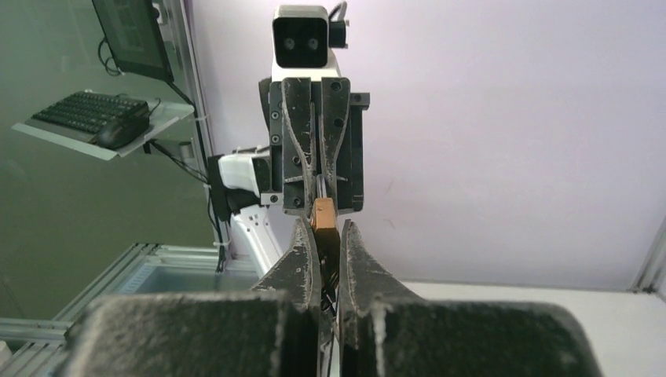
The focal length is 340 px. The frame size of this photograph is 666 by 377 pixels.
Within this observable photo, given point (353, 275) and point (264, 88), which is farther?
point (264, 88)

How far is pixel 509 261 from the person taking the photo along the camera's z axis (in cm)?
81.7

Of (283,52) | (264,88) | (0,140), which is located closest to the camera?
(283,52)

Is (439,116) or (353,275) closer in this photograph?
(353,275)

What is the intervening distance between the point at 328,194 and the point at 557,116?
66.5 centimetres

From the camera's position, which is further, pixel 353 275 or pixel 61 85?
pixel 61 85

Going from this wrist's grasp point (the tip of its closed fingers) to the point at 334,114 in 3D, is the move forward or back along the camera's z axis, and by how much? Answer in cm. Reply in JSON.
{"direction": "forward", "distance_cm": 8.4}

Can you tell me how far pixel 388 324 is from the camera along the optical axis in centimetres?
3.2

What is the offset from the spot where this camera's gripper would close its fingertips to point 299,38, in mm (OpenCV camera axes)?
(-26, -130, 104)

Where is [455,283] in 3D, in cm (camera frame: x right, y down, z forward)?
(30.2, 23.9, 84.9)

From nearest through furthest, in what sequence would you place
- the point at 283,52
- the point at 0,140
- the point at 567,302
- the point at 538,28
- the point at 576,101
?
the point at 283,52
the point at 538,28
the point at 576,101
the point at 567,302
the point at 0,140

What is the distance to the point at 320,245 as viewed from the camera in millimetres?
109

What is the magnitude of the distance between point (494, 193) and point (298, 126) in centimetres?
64.5

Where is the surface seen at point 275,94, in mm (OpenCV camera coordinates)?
(-45, -70, 252)

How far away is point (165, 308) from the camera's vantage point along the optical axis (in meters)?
0.03

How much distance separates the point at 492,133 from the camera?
691mm

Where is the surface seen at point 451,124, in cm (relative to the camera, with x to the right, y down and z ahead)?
(23.7, -13.1, 69.1)

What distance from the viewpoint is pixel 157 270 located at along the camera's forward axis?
840mm

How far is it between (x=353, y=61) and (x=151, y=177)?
28.38 inches

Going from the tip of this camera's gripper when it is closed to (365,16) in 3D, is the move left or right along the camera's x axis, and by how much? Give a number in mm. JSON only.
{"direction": "right", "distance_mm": 56}

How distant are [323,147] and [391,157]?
0.54 metres

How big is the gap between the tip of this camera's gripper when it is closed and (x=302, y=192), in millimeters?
92

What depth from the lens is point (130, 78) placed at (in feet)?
2.51

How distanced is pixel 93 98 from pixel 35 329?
502mm

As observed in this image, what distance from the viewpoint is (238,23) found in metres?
0.64

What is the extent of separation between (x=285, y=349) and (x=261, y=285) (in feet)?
0.15

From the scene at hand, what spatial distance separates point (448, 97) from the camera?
2.197 ft
